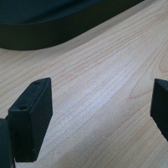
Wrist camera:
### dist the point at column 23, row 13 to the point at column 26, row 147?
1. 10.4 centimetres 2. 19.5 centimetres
2

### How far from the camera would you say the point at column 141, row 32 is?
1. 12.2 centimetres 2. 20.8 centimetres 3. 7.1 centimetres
2

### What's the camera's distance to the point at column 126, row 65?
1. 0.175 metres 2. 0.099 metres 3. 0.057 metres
1

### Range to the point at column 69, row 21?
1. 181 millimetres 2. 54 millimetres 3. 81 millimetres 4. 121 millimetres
1

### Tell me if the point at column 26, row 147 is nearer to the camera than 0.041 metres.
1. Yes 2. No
2

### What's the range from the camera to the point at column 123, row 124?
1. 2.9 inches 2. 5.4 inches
2

